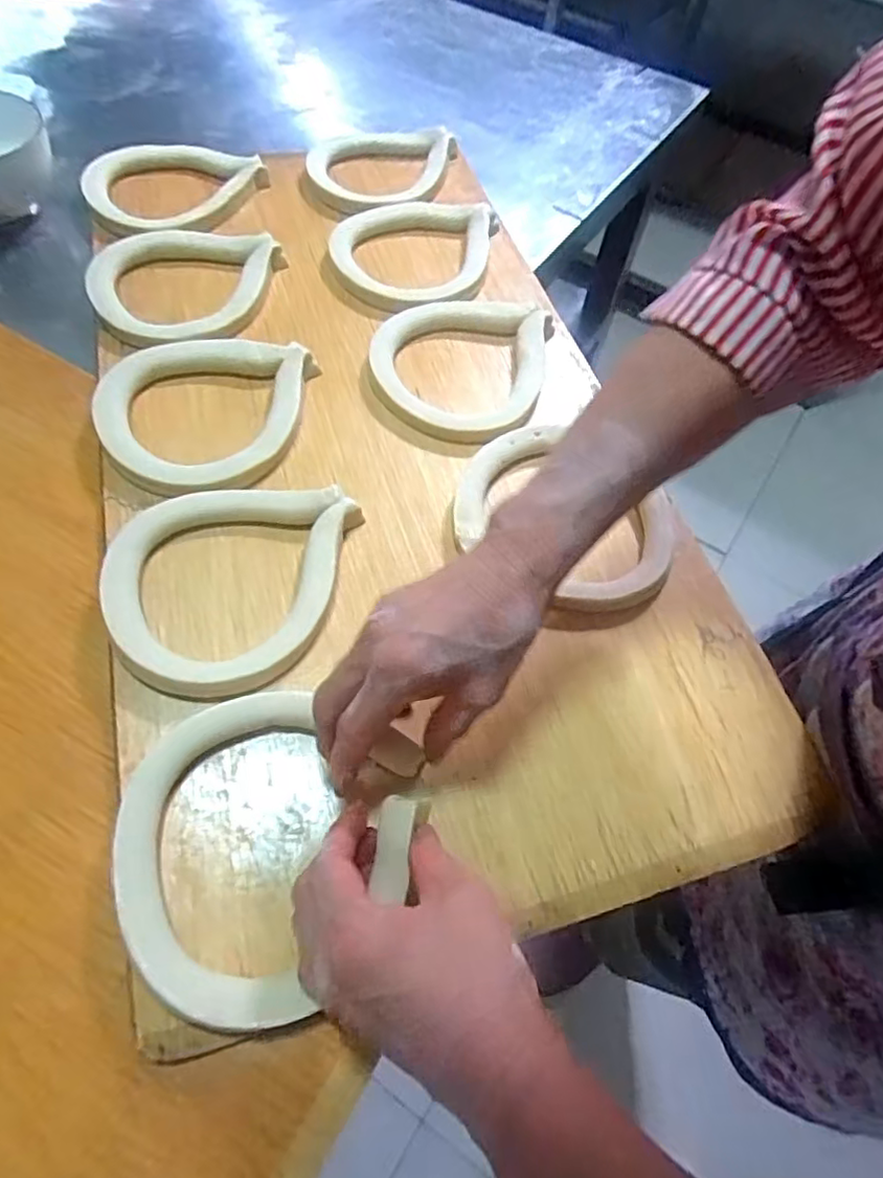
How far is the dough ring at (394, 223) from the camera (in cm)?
61.8
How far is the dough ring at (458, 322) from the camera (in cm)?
54.3
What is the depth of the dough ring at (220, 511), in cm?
41.4
